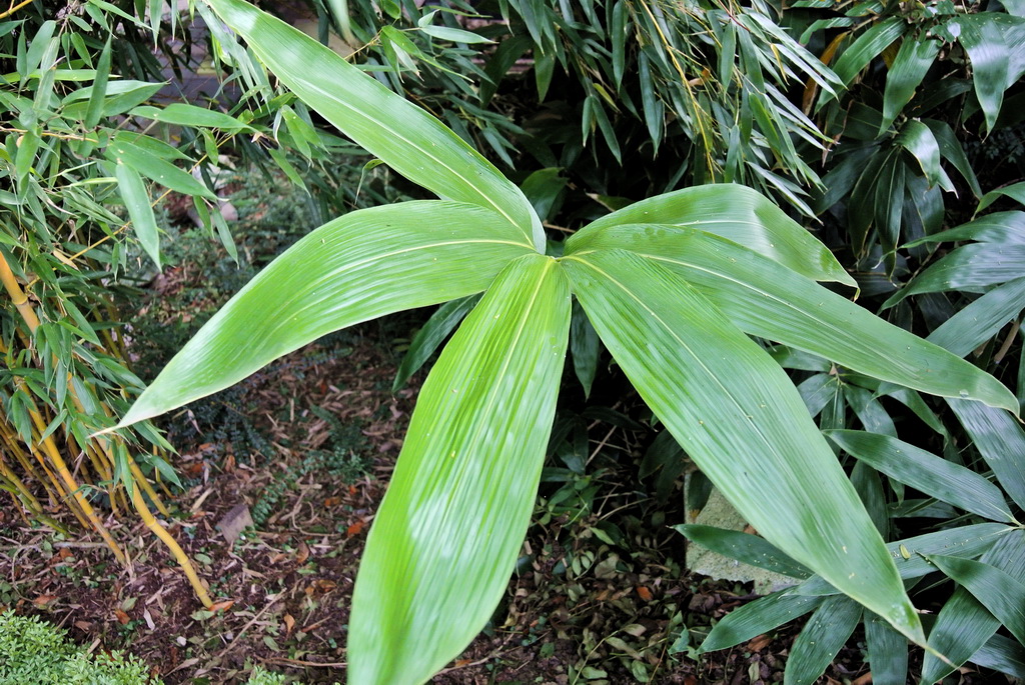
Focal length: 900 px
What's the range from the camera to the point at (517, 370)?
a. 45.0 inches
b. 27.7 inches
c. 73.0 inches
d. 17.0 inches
b.
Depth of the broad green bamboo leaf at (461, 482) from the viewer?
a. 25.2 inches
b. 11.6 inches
a.
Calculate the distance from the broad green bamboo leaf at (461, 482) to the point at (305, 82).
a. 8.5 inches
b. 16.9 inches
b.
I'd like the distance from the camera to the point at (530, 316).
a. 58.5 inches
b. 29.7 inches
b.
